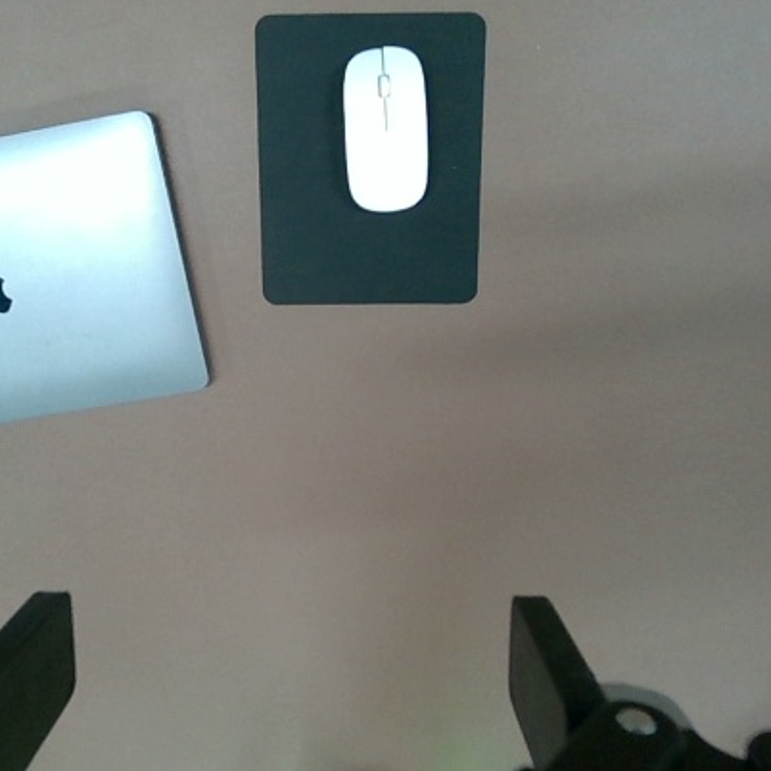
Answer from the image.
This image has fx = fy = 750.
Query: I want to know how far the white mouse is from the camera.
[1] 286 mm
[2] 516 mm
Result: [2] 516 mm
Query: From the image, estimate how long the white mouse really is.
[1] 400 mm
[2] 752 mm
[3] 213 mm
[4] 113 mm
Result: [4] 113 mm
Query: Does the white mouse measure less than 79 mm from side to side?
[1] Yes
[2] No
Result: [1] Yes
